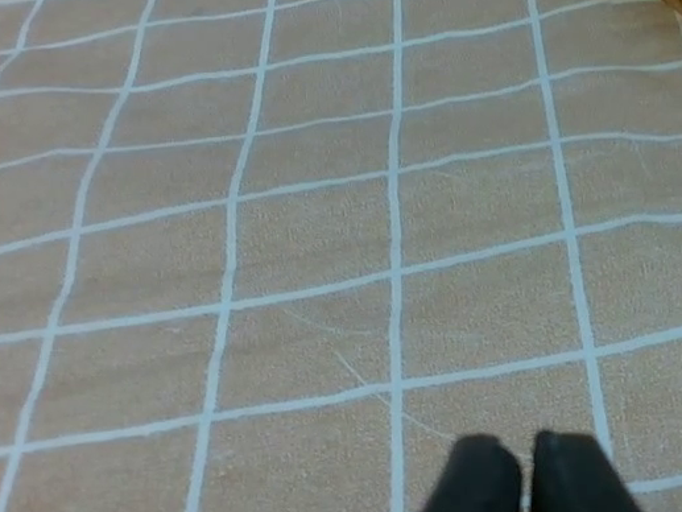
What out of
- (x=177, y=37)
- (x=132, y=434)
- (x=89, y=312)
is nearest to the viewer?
(x=132, y=434)

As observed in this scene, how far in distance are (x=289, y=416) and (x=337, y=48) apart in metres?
0.17

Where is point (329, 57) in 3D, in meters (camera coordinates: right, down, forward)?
(-0.004, -0.069, 0.417)

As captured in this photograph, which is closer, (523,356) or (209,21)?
(523,356)

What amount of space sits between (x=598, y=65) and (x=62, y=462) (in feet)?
0.65

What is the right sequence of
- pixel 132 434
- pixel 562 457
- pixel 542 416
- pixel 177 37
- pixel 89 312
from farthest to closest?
pixel 177 37 → pixel 89 312 → pixel 132 434 → pixel 542 416 → pixel 562 457

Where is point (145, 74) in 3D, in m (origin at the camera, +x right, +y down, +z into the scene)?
(-0.069, -0.065, 0.435)

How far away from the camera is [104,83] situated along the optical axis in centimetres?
43.7

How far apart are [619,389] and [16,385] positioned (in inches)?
6.32

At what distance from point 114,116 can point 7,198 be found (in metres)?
0.05

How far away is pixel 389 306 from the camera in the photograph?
316mm

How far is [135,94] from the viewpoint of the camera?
1.402ft

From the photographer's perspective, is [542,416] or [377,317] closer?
[542,416]

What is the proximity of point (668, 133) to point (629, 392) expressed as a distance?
0.10 m

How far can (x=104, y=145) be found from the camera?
406 mm

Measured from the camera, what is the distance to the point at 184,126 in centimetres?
40.4

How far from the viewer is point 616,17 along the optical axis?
1.278 ft

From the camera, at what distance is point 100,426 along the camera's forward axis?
0.31m

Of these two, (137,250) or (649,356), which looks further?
(137,250)

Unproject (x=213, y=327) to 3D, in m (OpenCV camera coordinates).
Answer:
(-0.034, 0.019, 0.329)

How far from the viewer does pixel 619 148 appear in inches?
13.35

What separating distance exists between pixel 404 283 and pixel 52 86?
0.595 ft

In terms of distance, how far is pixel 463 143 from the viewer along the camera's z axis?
0.36 m
